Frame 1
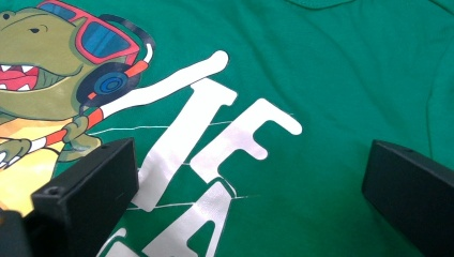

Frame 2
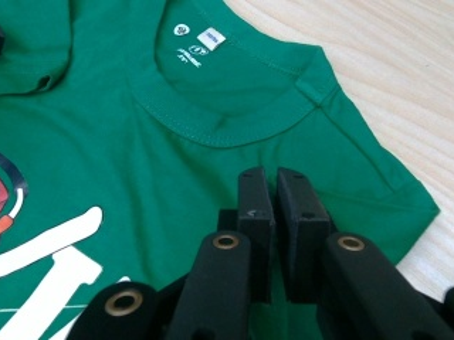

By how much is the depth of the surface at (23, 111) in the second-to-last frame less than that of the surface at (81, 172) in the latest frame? 48mm
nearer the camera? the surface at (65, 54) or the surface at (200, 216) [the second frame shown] The surface at (200, 216)
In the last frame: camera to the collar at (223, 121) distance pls ~167mm
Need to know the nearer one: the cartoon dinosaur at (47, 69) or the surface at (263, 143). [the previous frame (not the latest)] The surface at (263, 143)
